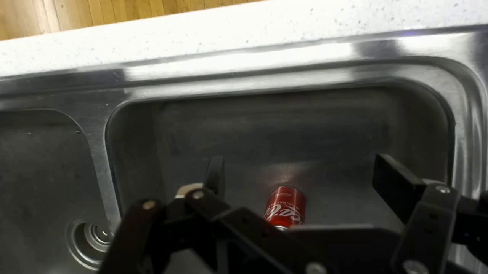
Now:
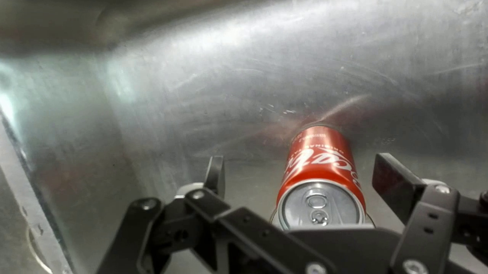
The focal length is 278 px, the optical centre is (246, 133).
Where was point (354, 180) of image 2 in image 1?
hidden
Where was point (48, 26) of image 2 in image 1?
[136, 118]
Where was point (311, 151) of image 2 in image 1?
[279, 206]
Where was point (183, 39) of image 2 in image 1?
[209, 122]
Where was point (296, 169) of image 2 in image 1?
[270, 217]
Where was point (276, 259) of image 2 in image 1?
on the gripper
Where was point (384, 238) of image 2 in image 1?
on the gripper
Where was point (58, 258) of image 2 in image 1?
hidden
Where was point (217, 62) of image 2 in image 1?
[229, 139]
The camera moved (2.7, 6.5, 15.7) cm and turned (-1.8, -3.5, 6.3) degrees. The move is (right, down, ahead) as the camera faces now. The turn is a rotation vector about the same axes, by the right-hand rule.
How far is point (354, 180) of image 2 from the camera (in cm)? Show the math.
Match in image 1: hidden, so can't triangulate
Estimated depth ≈ 17.9 cm
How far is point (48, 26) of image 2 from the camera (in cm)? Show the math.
Match in image 1: (136, 118)
Lens distortion: small
Corrected for the turn = (136, 118) rotated by (1.8, 3.5, -6.3) degrees = (154, 121)
Disparity in x = 154 - 48 = 106 px
Pixels from centre = 154 - 246 = -92 px
Depth = (focal length * move right - pixels from centre * move ahead) / disparity = (278 * 2.7 - (-92) * 15.7) / 106 = (750.6 - (-1444.4)) / 106 = 2195 / 106 = 20.7 cm
